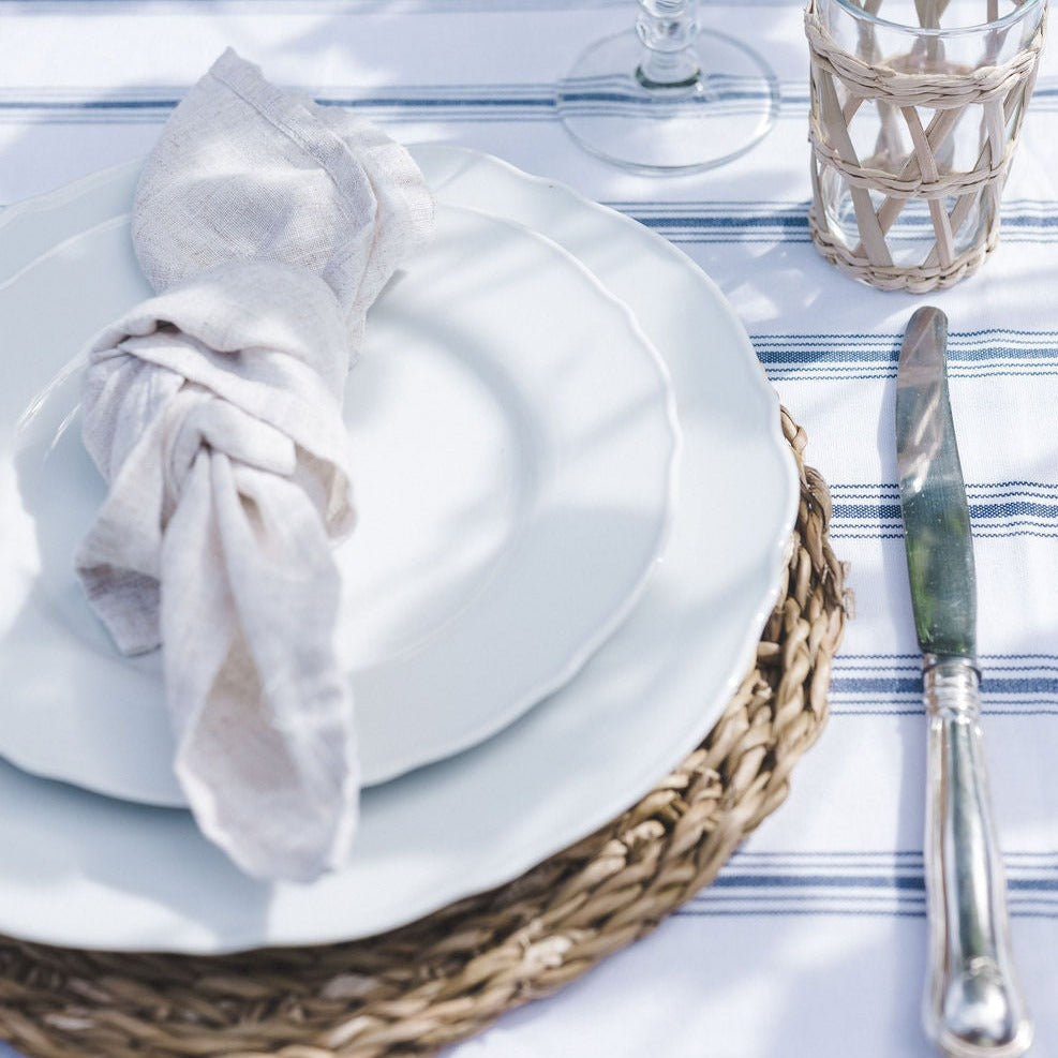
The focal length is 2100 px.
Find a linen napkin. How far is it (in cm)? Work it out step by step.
Location: (242, 449)
Endpoints: (236, 861), (255, 70)
Apparent size = sqrt((255 - 236)^2 + (861 - 70)^2) = 791 px
Real size: about 19.8 cm
Distance = focal length * real size / apparent size = 2100 * 19.8 / 791 = 52.6 cm
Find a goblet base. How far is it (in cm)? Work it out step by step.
Location: (668, 109)
Endpoints: (559, 107), (777, 103)
Apparent size = sqrt((777 - 559)^2 + (107 - 103)^2) = 218 px
Real size: about 7.4 cm
Distance = focal length * real size / apparent size = 2100 * 7.4 / 218 = 71.3 cm
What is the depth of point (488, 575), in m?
0.531
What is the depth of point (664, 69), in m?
0.714
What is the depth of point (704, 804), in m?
0.514
